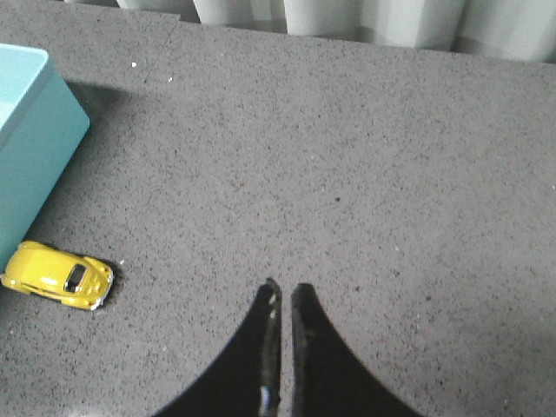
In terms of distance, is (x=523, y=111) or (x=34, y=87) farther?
(x=523, y=111)

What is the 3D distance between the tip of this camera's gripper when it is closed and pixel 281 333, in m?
0.030

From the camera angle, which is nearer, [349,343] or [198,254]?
[349,343]

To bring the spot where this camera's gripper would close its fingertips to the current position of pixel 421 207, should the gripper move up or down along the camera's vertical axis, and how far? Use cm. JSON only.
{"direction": "up", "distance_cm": 2.4}

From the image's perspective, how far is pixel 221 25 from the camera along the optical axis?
1.824ft

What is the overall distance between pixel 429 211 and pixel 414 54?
0.655 ft

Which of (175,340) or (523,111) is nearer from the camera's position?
(175,340)

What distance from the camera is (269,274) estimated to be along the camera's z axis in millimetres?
393

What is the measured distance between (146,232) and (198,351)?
0.432ft

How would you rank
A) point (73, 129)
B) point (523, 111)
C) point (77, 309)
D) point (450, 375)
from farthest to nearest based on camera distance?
point (73, 129)
point (523, 111)
point (77, 309)
point (450, 375)

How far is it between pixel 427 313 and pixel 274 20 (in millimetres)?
385

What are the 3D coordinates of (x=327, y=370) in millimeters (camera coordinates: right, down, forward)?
(8, 29, 73)

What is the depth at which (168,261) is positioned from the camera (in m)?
0.412

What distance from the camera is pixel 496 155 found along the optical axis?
16.47 inches

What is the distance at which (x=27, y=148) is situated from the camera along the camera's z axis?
1.353ft

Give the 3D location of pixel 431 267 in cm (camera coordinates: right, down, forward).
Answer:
(13.2, 6.0, 37.7)

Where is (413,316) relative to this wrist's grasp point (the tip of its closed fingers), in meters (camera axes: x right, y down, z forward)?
(0.110, 0.067, 0.243)

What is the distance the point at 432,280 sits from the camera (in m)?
0.372

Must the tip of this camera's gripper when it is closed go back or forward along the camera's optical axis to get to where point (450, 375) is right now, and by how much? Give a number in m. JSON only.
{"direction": "forward", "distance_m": 0.219}

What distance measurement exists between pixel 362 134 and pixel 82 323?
0.330 metres

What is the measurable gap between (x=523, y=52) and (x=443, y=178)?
0.611 feet

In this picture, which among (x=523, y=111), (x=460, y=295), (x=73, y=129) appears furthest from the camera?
(x=73, y=129)

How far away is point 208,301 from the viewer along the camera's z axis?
38.9 cm

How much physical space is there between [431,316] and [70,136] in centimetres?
40.9

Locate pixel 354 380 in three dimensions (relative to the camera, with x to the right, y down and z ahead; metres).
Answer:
(0.012, 0.030, 0.071)

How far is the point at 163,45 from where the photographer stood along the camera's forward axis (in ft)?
1.811

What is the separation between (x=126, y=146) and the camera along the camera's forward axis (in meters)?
0.483
